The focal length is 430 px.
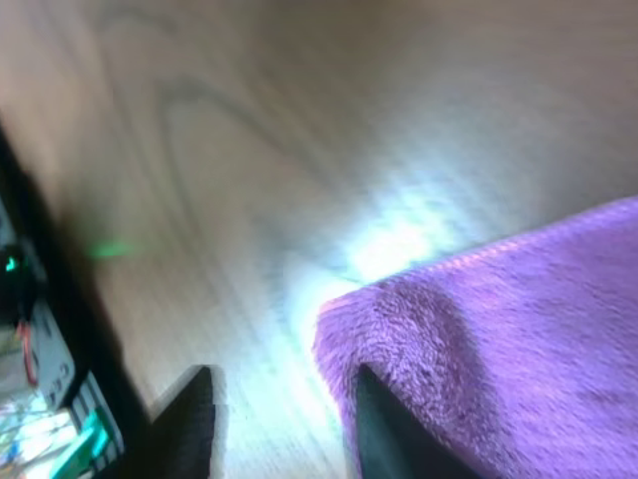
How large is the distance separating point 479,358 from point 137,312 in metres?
0.211

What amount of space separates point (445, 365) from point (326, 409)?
0.064 metres

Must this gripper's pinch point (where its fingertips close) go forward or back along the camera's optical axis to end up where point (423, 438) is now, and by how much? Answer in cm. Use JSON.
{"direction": "back", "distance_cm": 3.1}

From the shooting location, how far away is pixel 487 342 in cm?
13.8

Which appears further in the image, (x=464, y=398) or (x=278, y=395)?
(x=278, y=395)

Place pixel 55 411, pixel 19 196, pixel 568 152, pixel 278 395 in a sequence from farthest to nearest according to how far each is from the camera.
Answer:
pixel 19 196 → pixel 55 411 → pixel 278 395 → pixel 568 152

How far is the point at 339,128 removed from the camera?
0.559 feet

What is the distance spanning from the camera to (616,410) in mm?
123

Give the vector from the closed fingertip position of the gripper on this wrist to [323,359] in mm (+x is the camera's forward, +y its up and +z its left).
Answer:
(91, -17, -11)

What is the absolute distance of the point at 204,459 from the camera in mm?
84

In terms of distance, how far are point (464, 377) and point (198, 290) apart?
0.469 feet

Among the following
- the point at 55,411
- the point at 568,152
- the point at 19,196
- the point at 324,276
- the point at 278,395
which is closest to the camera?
the point at 568,152

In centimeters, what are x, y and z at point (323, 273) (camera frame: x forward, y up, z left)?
(18.2, -1.4, -0.2)

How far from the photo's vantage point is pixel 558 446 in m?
0.130

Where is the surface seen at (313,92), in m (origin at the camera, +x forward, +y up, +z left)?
(0.176, 0.060, 0.003)

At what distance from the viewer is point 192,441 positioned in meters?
0.073

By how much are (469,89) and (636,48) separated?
0.041 meters

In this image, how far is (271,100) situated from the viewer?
188 mm

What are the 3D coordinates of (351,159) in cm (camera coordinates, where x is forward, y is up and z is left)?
(16.9, 3.1, -1.2)

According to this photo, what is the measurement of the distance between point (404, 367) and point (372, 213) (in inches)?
2.26

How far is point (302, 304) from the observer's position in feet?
0.622

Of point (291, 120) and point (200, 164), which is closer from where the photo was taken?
point (291, 120)

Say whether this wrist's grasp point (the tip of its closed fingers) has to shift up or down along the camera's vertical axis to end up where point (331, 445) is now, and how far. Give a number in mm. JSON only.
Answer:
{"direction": "down", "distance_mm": 55}

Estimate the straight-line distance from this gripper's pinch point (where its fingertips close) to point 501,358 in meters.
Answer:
0.077

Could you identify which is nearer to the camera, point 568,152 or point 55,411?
point 568,152

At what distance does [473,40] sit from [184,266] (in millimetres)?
176

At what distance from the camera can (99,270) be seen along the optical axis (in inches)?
11.59
